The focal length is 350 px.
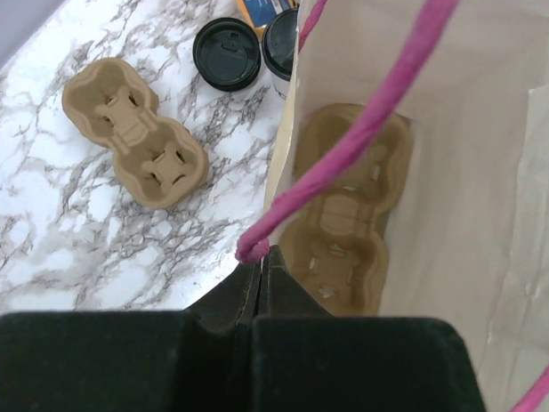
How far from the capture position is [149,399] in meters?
0.03

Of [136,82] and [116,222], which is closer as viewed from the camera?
[136,82]

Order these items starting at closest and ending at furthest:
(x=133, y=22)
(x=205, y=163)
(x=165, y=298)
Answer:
(x=205, y=163)
(x=165, y=298)
(x=133, y=22)

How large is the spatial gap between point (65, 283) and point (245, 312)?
0.52 meters

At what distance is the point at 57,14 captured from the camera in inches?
21.10

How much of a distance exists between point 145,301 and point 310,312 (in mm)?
465

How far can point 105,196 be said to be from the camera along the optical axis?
50.5 centimetres

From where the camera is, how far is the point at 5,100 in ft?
1.72

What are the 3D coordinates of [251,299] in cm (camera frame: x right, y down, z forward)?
(-0.6, 2.3, 8.7)

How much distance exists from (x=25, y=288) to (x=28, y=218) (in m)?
0.10

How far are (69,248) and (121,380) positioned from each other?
1.795 ft

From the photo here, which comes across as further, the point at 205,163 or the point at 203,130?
the point at 203,130

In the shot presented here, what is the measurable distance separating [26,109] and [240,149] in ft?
1.08

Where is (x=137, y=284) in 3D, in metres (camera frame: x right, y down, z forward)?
(-0.193, 0.110, 0.492)

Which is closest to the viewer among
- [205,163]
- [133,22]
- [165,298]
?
[205,163]

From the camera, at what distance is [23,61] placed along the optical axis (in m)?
0.53

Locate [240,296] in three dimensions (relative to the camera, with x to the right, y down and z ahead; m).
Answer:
(-0.009, 0.023, 0.088)

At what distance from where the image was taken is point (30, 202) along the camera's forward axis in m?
0.51

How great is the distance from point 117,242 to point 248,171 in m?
0.21

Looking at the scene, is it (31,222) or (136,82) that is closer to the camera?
(136,82)

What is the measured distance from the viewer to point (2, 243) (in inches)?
19.74

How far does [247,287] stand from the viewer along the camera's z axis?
95mm

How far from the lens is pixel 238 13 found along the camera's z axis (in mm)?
530
